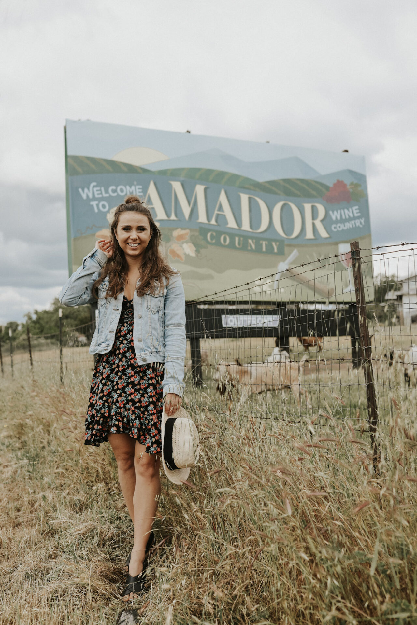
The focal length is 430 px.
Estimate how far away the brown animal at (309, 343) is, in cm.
292.2
